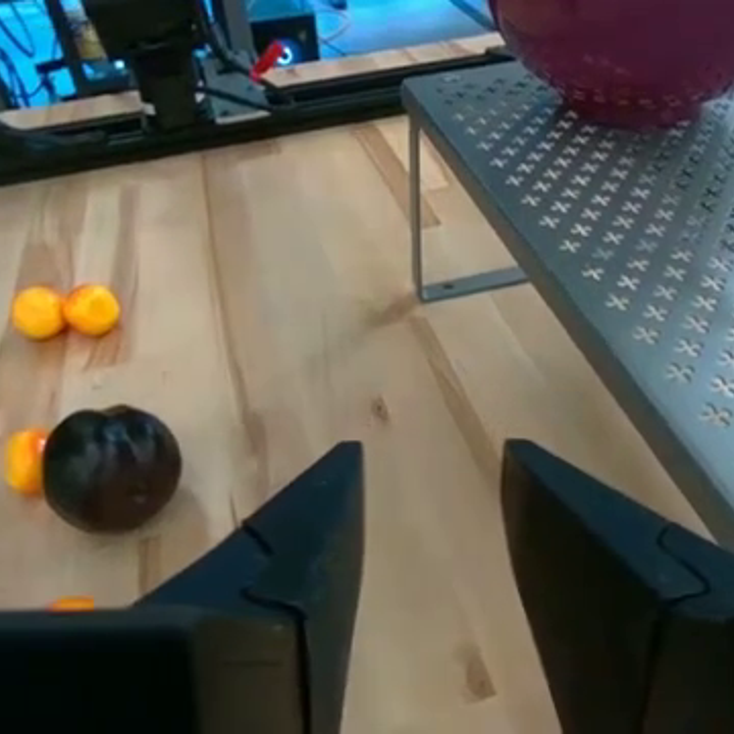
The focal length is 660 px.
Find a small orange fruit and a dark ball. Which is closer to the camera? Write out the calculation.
Small orange fruit: pixel (90, 306), depth ≈ 41.4 cm
Dark ball: pixel (113, 459), depth ≈ 28.2 cm
Depths: 28.2 < 41.4
Closer: dark ball
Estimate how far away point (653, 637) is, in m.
0.061
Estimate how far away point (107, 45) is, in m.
0.535
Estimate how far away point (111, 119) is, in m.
0.638
